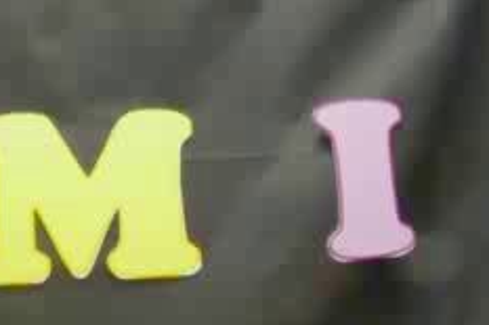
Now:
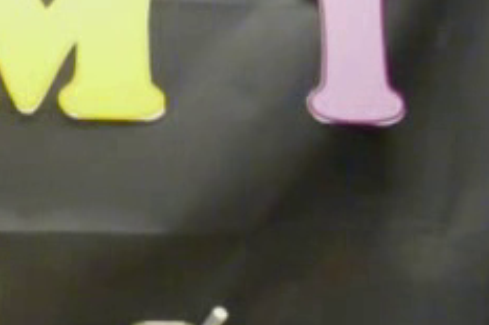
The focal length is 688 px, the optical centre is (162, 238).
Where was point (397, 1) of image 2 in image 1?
[404, 134]
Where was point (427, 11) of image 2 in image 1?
[433, 131]
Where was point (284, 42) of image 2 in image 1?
[303, 189]
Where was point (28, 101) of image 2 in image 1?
[80, 266]
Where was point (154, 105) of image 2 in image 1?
[192, 261]
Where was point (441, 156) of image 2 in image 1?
[451, 271]
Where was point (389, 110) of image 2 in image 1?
[401, 243]
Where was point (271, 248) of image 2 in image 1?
out of view
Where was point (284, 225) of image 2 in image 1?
out of view
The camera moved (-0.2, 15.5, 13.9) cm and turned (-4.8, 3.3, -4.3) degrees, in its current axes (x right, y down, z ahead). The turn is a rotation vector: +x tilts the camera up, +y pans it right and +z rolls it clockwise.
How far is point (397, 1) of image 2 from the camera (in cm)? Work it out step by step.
Same point in image 1: (404, 134)
Lens distortion: too large to triangulate
Estimated depth ~ 95.8 cm
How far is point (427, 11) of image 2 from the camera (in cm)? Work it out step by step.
Same point in image 1: (433, 131)
Lens distortion: too large to triangulate
Estimated depth ~ 96.4 cm
